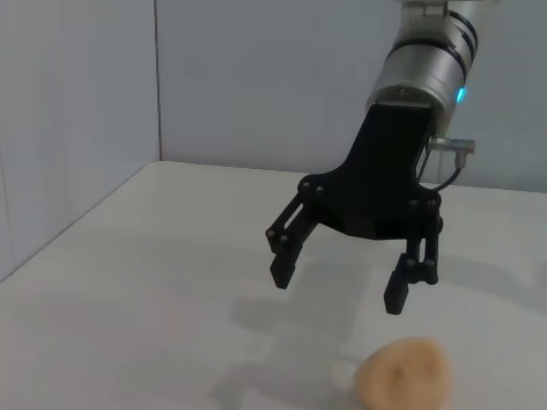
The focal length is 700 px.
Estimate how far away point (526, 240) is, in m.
0.76
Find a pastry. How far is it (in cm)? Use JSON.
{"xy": [404, 380], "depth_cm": 47.8}
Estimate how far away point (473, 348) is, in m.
0.57
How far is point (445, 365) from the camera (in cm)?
48.4
